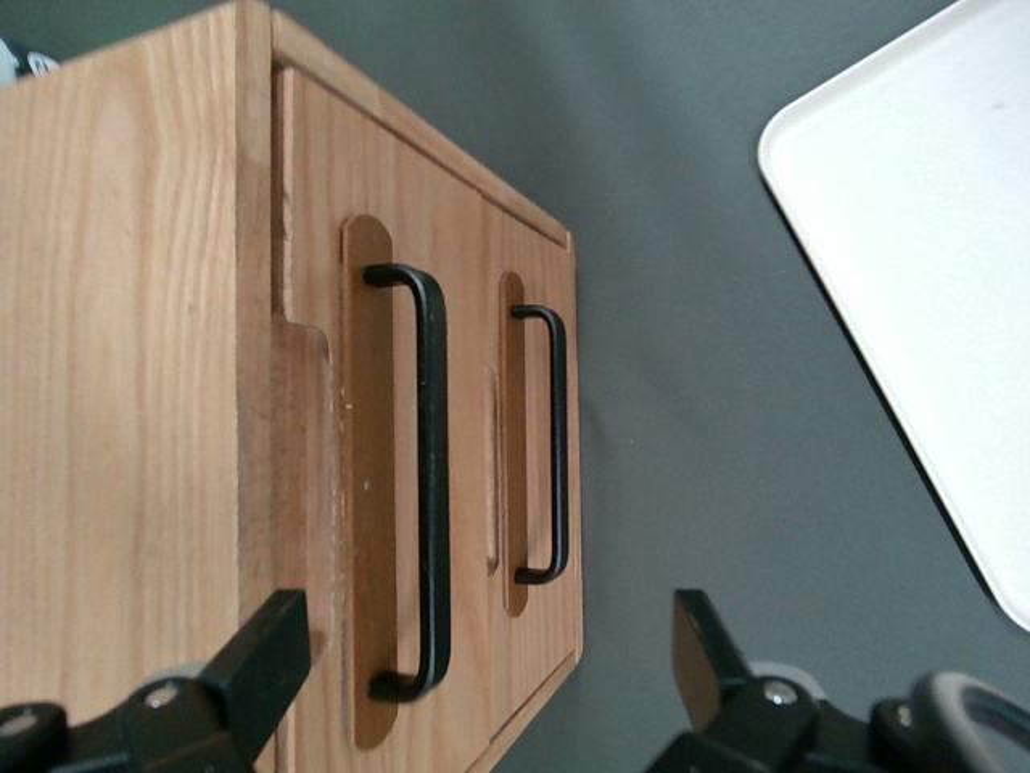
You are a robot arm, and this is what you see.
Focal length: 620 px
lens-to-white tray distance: 0.401m
